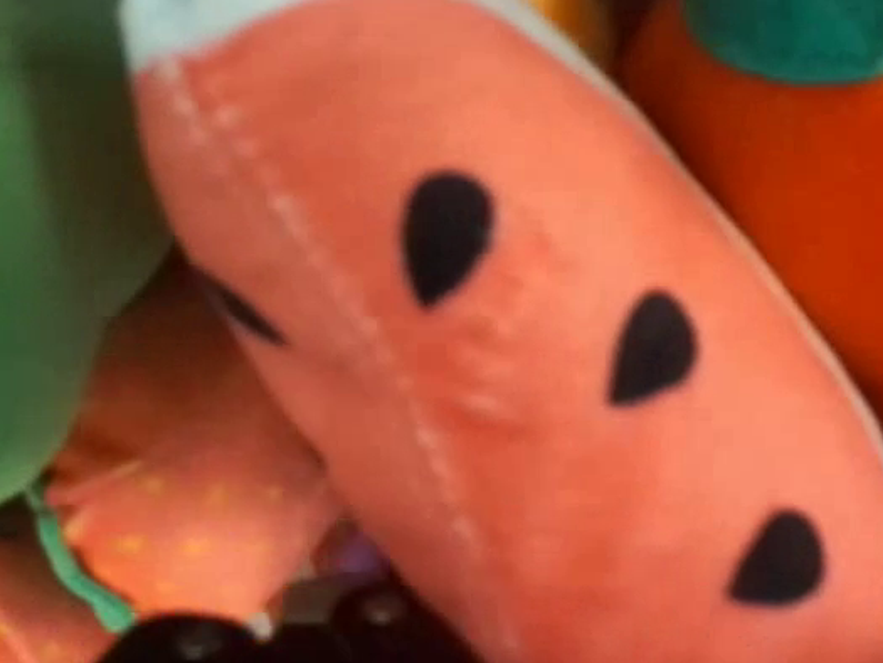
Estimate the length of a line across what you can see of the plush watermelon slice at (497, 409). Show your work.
True span ≈ 4.6 cm
Endpoints: (355, 518), (737, 228)
Span in the image = √((737 - 355)² + (518 - 228)²) = 480 px
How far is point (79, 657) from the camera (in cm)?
17.5
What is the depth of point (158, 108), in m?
0.110
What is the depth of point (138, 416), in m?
0.158
